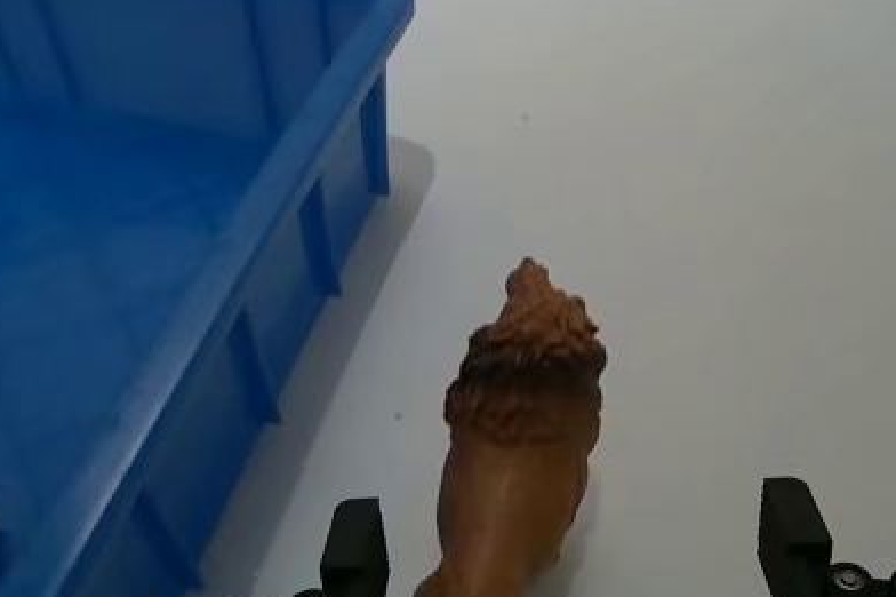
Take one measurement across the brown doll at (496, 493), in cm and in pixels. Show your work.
True span ≈ 2.9 cm
Edges: (443, 485), (578, 506)
Span in pixels = √((578 − 443)² + (506 − 485)²) = 137 px
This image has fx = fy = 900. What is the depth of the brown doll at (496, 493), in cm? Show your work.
Distance = focal length × true span ÷ span in pixels = 900 × 2.9 ÷ 137 = 19.1 cm
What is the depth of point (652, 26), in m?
0.394
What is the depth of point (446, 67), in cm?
36.3
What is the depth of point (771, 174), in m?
0.338
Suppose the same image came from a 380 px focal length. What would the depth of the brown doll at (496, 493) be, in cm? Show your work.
Distance = focal length × true span ÷ span in pixels = 380 × 2.9 ÷ 137 = 8.0 cm
